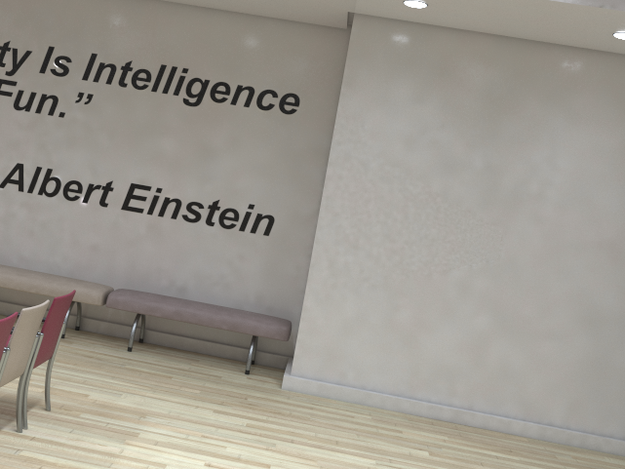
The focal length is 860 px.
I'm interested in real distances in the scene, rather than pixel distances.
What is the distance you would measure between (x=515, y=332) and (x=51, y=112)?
5115mm

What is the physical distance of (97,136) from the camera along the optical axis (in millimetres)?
8855

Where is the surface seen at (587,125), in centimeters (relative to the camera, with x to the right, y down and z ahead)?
(244, -97, 786)

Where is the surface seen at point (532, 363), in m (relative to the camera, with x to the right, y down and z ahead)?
(1.98, 1.16, 7.99)

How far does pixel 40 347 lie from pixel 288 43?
441cm

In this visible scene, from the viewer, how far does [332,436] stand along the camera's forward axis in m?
6.81

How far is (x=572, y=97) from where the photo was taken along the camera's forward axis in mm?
7856

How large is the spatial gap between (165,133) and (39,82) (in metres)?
1.44

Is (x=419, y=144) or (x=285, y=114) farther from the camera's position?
(x=285, y=114)

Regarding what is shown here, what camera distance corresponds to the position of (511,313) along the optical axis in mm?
7974

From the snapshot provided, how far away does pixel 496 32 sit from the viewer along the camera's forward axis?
25.3 feet

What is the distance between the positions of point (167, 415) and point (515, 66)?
4.31 meters

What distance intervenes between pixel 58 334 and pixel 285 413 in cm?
211

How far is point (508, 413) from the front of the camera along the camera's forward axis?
26.3 ft

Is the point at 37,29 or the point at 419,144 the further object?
the point at 37,29

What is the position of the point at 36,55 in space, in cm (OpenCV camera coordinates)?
(-288, -188, 883)

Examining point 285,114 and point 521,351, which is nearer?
point 521,351

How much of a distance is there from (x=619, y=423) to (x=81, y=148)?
19.1ft

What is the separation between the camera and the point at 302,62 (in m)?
8.76

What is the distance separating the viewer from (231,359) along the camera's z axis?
8878 mm

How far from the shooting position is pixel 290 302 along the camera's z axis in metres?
8.88
